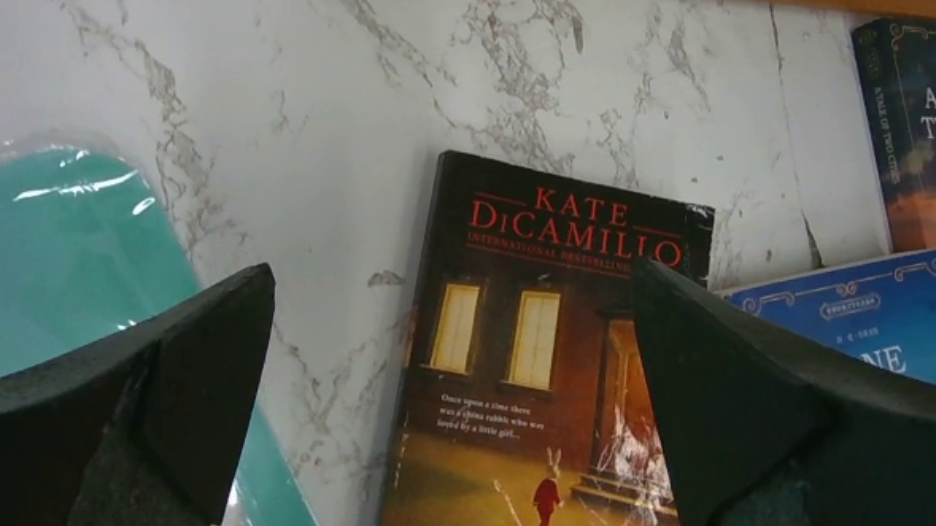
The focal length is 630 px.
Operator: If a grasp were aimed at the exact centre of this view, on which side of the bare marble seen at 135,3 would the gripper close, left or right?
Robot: right
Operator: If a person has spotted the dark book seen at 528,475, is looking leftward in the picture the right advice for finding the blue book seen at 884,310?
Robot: no
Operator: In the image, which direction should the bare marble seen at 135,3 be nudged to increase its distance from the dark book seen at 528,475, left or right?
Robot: left
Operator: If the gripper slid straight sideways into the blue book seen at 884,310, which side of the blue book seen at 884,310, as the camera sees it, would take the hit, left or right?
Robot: left
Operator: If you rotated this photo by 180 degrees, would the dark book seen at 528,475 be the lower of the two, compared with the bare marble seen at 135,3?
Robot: no
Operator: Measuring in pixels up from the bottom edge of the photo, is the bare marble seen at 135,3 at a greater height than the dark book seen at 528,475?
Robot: yes
